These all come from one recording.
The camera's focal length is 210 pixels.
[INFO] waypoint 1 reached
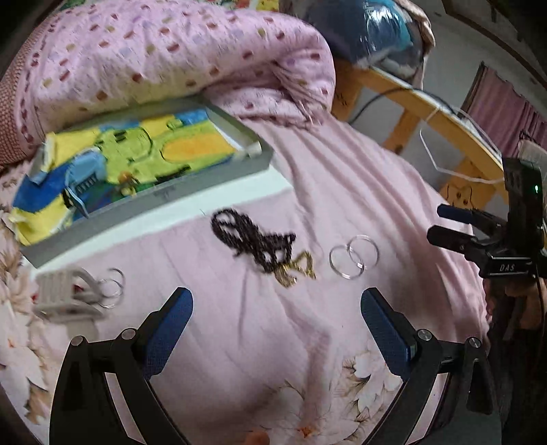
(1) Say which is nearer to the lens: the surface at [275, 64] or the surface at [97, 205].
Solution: The surface at [97, 205]
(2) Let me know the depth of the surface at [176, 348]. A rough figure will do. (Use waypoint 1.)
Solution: 13 centimetres
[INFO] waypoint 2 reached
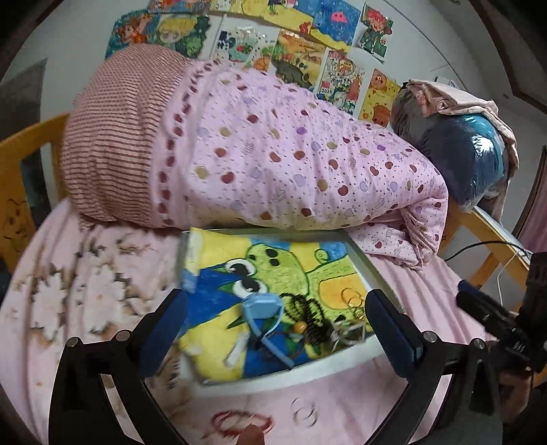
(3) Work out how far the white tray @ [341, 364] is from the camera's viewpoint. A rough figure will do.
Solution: 24 centimetres
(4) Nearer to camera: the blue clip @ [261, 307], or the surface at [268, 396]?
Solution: The surface at [268, 396]
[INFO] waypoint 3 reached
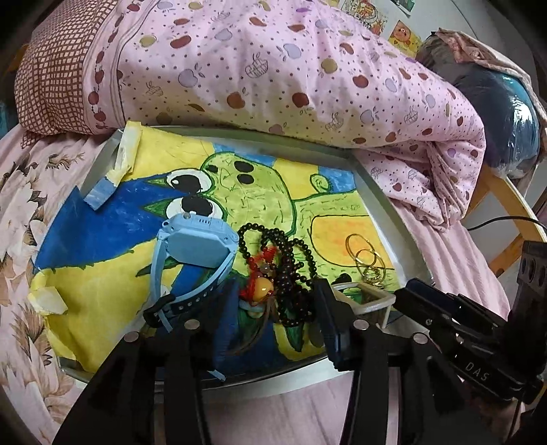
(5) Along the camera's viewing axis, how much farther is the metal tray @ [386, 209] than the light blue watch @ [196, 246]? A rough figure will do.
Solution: 13 centimetres
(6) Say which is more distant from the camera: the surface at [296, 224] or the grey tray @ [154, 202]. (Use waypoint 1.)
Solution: The surface at [296, 224]
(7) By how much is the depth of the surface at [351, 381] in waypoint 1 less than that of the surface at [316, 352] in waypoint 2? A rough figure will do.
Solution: 11 centimetres
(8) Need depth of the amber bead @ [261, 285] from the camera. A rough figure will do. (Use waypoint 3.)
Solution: 14 centimetres
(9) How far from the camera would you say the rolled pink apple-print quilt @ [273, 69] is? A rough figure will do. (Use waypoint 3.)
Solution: 16 centimetres
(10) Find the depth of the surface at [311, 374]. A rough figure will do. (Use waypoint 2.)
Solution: 23 centimetres
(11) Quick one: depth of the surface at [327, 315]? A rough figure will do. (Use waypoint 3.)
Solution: 8 centimetres
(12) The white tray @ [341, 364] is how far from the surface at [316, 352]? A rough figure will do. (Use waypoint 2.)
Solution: 5 centimetres
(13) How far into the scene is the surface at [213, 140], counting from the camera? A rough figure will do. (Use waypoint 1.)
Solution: 32 centimetres
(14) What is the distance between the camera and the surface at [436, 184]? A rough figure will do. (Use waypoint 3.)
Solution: 32 centimetres
